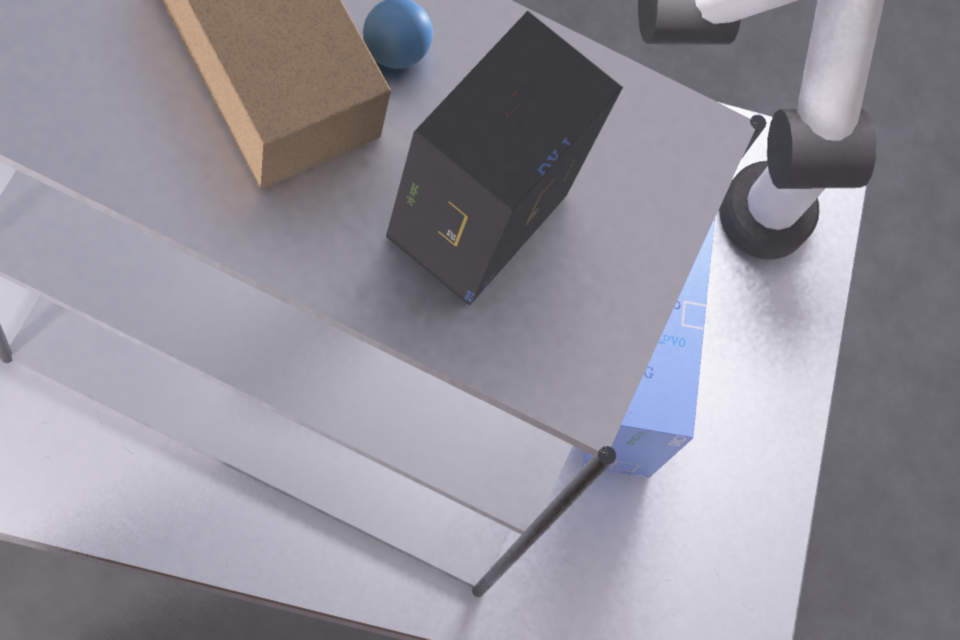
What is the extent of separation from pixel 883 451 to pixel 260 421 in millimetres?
1101

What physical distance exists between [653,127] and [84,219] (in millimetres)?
452

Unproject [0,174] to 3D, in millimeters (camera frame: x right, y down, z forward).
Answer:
(-436, -132, 1570)

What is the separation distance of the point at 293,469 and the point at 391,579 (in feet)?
0.423

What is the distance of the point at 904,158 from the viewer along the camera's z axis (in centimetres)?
247.3

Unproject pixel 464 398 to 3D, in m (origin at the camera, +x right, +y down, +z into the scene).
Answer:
(-0.012, 0.058, 1.285)

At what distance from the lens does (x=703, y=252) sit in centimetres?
147.7

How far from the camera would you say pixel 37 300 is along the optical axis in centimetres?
152.7

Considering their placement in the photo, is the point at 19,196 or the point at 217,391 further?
the point at 217,391

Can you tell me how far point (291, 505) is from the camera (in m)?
1.518

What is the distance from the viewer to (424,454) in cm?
126.8

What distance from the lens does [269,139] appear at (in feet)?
3.185

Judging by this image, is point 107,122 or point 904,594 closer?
point 107,122

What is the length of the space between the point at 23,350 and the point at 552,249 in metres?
0.644

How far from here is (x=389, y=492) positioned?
59.85 inches

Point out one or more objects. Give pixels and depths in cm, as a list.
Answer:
- ball [397, 33]: 103.4 cm

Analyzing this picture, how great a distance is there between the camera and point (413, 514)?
1.517 metres

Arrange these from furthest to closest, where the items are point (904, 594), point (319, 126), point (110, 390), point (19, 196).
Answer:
point (904, 594), point (110, 390), point (19, 196), point (319, 126)
